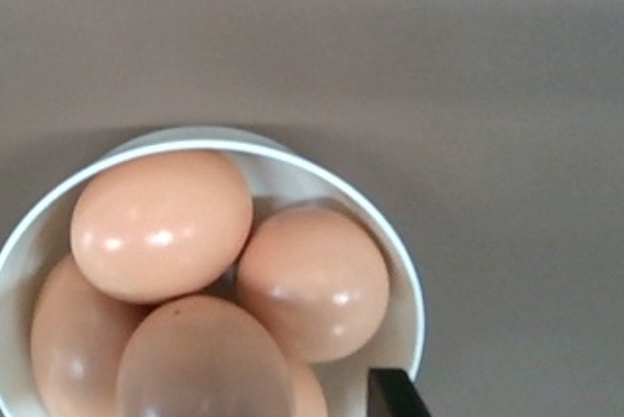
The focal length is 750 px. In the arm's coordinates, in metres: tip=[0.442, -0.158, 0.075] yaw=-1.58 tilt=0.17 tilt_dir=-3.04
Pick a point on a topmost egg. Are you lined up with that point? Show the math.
Topmost egg: at (202, 404)
Where the gripper would land: (155, 324)
Gap right in the picture ≈ 0.011 m
Gap up in the picture ≈ -0.009 m
Picture right, in the arm's axes = (cos(yaw), sin(yaw)) = (cos(-1.58), sin(-1.58)) = (-0.009, -1.000)
Picture up, in the arm's axes = (-sin(yaw), cos(yaw)) = (1.000, -0.009)
Move = gap right · picture right + gap up · picture up = 0.011 · (-0.009, -1.000) + (-0.009) · (1.000, -0.009) = (-0.009, -0.011) m
Goal = tip + move = (0.442, -0.158) + (-0.009, -0.011) = (0.433, -0.169) m
Length of the move = √((-0.009)² + (-0.011)²) = 0.014 m
Lined up (within 0.02 m)? 0.014 < 0.02, so yes
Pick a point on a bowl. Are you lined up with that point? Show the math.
Bowl: at (14, 369)
Where the gripper would land: (155, 324)
Gap right in the picture ≈ -0.041 m
Gap up in the picture ≈ -0.026 m
Picture right, in the arm's axes = (cos(yaw), sin(yaw)) = (cos(-1.58), sin(-1.58)) = (-0.009, -1.000)
Picture up, in the arm's axes = (-sin(yaw), cos(yaw)) = (1.000, -0.009)
Move = gap right · picture right + gap up · picture up = -0.041 · (-0.009, -1.000) + (-0.026) · (1.000, -0.009) = (-0.026, 0.041) m
Goal = tip + move = (0.442, -0.158) + (-0.026, 0.041) = (0.416, -0.117) m
Length of the move = √((-0.026)² + 0.041²) = 0.049 m
Lined up (within 0.02 m)? 0.049 ≥ 0.02, so no
